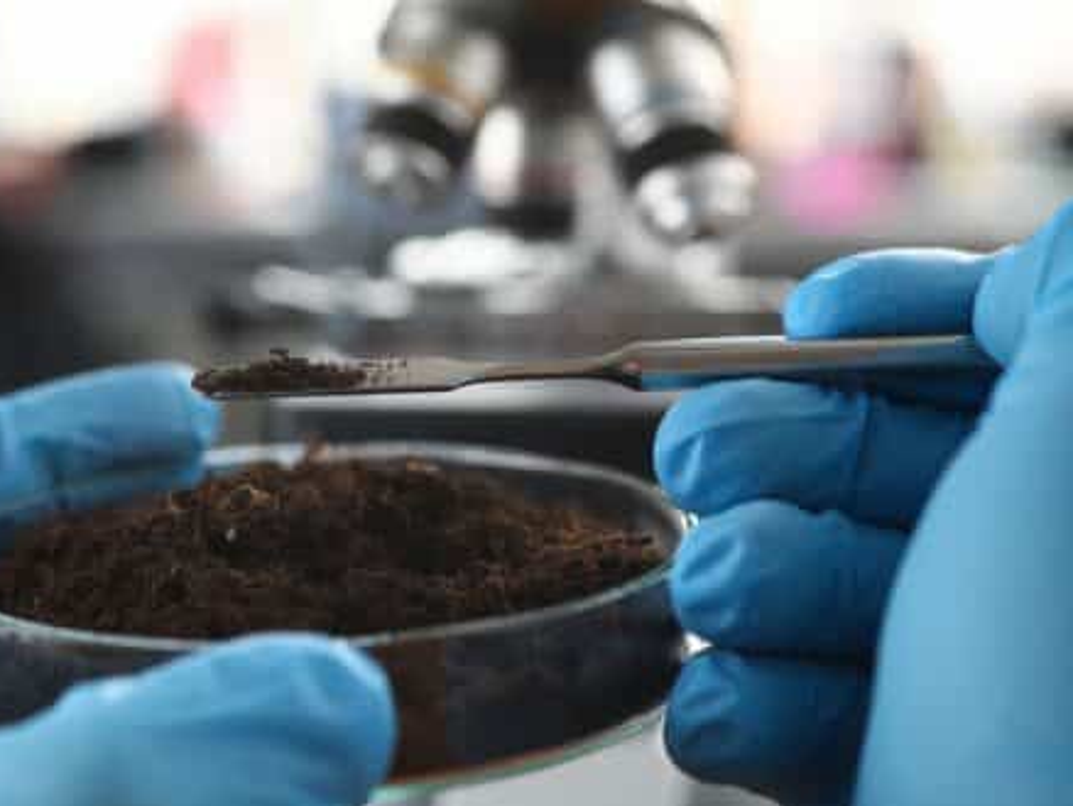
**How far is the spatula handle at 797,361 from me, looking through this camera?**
26.9 centimeters.

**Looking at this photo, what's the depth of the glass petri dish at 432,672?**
24.4 centimeters.

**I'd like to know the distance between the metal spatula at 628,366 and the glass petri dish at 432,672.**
4.8 centimeters.

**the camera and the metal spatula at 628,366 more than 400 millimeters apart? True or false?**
False.

